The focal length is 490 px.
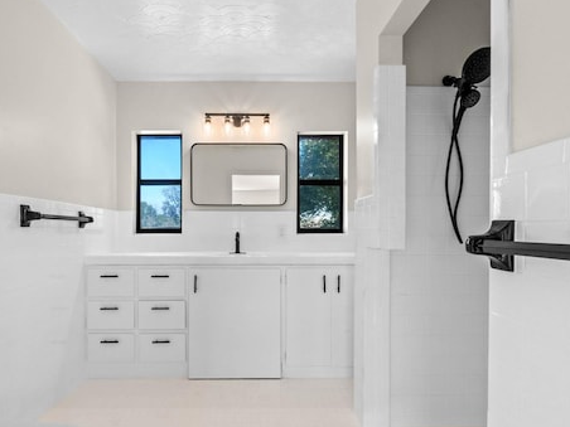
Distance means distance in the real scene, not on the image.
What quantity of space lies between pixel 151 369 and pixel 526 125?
9.93 ft

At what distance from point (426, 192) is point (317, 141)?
5.87 ft

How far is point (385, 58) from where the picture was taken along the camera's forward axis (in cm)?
245

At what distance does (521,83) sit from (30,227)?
96.3 inches

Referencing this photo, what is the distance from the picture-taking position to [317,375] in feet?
10.9

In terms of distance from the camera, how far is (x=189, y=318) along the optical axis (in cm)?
333

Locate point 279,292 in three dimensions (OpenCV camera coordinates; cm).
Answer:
(-4, 55, 336)

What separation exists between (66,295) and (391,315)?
2005mm

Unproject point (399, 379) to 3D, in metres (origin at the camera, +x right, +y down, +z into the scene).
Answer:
(0.59, 0.87, 2.53)

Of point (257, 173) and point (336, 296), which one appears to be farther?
point (257, 173)

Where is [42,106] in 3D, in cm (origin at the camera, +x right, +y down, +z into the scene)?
(-140, -62, 275)

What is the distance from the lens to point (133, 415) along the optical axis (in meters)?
2.64

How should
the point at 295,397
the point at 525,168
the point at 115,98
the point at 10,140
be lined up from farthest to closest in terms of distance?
the point at 115,98
the point at 295,397
the point at 10,140
the point at 525,168

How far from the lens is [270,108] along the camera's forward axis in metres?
4.16

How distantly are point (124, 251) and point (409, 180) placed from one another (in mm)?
2564

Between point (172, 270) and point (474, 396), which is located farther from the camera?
point (172, 270)

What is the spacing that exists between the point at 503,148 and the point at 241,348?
2.68 m

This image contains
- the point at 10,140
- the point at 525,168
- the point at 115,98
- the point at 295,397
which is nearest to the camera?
the point at 525,168

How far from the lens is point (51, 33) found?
289cm

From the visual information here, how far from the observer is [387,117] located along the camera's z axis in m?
2.45

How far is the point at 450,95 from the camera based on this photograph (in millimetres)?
2586

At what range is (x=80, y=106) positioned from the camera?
10.9 ft

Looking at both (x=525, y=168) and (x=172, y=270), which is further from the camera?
(x=172, y=270)
